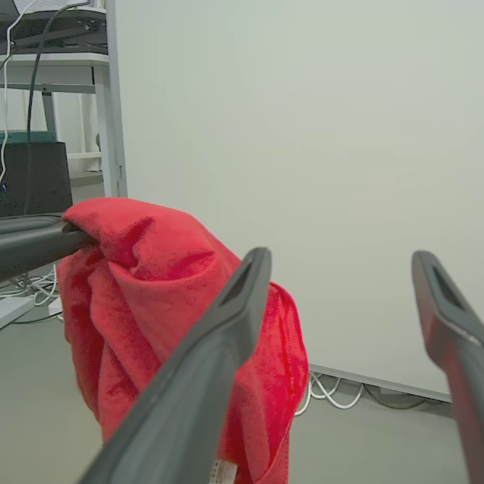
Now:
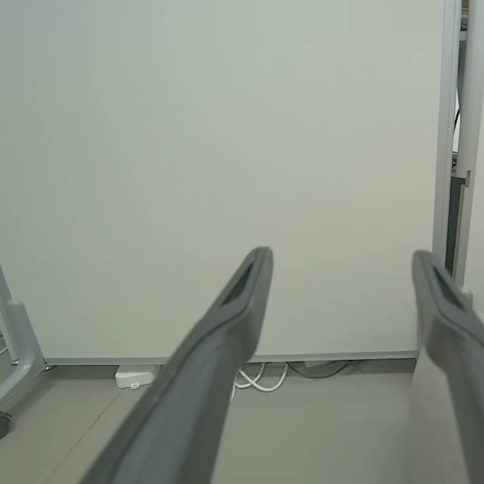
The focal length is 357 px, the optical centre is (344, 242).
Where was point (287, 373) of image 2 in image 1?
[362, 394]
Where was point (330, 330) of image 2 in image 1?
[415, 362]
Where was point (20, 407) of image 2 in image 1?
hidden
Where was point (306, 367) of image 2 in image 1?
[380, 393]
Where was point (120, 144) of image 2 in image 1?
[255, 147]
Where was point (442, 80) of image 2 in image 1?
out of view
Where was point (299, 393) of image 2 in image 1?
[370, 419]
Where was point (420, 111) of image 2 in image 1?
out of view
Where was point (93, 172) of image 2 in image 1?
[225, 169]
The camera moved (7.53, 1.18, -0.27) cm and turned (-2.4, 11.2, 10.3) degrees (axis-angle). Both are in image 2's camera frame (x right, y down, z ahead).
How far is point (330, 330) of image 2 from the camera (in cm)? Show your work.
Same point in image 1: (415, 362)
Lens distortion: small
Corrected for the turn = (415, 362) rotated by (2.4, -11.2, -10.3) degrees = (362, 335)
Shift in x = 362 − 330 = 32 px
Pixels from centre = 362 − 344 = 18 px
Depth = (focal length × move right − pixels from centre × move ahead) / shift = (357 × 7.53 − 18 × (-0.27)) / 32 = (2688.21 − (-4.86)) / 32 = 2693.07 / 32 = 84.2 cm
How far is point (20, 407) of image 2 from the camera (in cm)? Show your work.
Same point in image 1: hidden, so can't triangulate
Estimated depth ≈ 81.0 cm
